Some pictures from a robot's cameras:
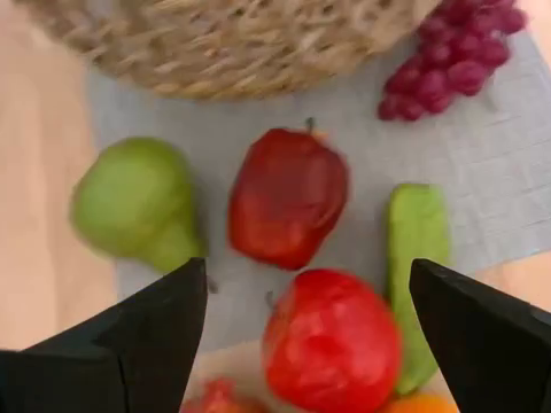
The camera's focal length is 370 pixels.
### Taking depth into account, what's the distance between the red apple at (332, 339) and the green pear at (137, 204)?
12.6 cm

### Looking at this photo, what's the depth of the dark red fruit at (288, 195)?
20.3 cm

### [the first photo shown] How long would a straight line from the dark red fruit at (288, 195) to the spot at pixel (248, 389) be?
13.3 cm

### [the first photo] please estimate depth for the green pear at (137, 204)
20.8 cm

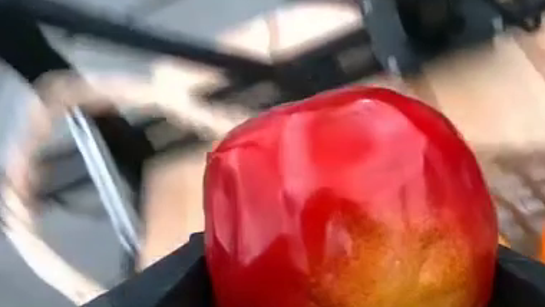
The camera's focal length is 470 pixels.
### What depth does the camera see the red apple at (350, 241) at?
7.7 cm

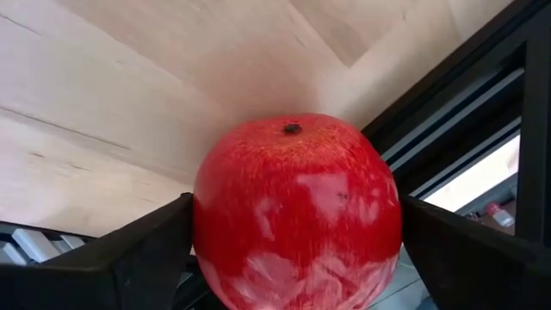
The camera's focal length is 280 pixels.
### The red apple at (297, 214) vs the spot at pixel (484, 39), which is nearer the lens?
the red apple at (297, 214)

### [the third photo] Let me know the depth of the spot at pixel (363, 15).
10.1 cm

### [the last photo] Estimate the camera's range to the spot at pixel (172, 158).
12.1 cm

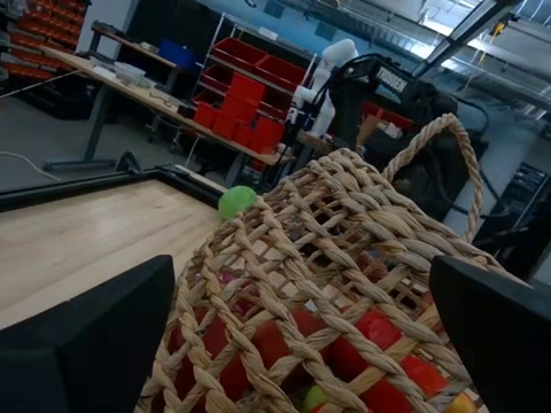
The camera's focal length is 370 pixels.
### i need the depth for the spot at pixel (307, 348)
14.7 cm

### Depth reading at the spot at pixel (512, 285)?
8.3 cm

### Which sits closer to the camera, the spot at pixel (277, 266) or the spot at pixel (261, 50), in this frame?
the spot at pixel (277, 266)

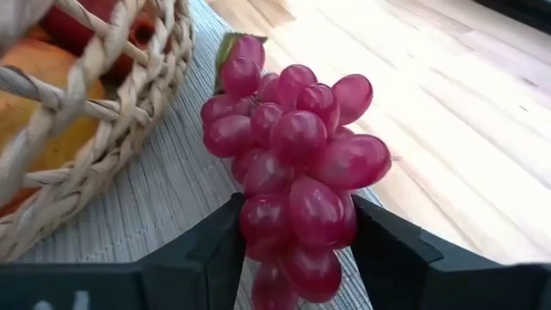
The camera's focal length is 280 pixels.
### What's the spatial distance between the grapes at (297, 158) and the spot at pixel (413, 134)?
10.0 cm

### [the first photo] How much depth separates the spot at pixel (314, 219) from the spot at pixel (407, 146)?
7.2 cm

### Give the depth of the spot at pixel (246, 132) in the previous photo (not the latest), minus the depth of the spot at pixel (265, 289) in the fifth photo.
218.4 cm

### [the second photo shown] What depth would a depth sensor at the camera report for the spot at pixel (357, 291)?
7.6 cm

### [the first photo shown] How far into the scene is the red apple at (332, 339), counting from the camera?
17.0 cm

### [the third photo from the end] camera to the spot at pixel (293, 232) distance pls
7.7 cm

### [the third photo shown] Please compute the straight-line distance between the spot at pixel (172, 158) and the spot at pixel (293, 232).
6.9 cm

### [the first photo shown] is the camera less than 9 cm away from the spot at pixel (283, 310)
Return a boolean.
false

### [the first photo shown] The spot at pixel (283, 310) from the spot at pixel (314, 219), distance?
5.0 cm

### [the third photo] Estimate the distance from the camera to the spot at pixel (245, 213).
7.9 cm

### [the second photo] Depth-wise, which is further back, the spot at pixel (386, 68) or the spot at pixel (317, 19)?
the spot at pixel (317, 19)

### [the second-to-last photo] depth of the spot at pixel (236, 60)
408.0 cm

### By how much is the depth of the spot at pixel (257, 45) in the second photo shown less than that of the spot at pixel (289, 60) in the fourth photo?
340.1 cm

